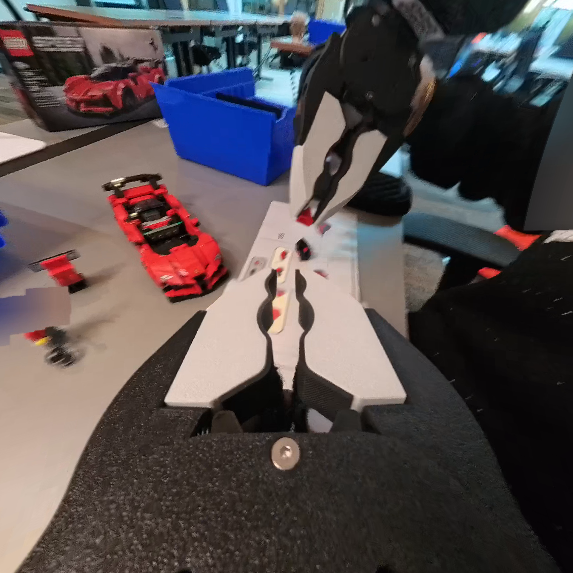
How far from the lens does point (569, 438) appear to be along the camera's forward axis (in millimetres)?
139

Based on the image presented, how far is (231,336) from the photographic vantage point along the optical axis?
8.3 cm

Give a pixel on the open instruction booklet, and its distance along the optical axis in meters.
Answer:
(337, 248), 0.301 meters

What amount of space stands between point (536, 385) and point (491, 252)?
0.962 ft

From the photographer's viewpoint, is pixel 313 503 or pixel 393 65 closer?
pixel 313 503

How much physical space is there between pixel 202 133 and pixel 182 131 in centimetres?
4.3

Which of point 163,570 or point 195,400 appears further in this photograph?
point 195,400

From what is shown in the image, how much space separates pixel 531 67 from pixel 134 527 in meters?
4.190

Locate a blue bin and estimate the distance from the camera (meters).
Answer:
(226, 130), 0.347 meters

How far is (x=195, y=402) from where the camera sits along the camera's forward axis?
64 mm

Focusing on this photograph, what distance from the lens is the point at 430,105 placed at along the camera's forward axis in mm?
254

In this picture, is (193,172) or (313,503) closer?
(313,503)

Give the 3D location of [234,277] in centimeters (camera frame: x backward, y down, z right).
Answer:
(-25.3, -1.0, -5.5)

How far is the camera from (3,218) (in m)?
0.218

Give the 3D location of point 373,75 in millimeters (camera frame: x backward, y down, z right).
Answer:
(-181, -159, 66)

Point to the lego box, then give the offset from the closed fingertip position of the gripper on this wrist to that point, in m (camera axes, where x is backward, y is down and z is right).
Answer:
(84, 77), offset (-0.305, -0.381, -0.378)

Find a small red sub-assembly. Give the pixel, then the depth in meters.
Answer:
(62,272), 0.205 meters

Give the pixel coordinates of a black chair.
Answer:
(459, 235)

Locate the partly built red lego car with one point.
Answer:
(167, 238)

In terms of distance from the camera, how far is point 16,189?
32.3 cm

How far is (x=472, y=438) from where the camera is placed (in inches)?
2.18

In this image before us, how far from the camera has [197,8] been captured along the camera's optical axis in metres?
3.961

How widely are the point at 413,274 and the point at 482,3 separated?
1.364 meters
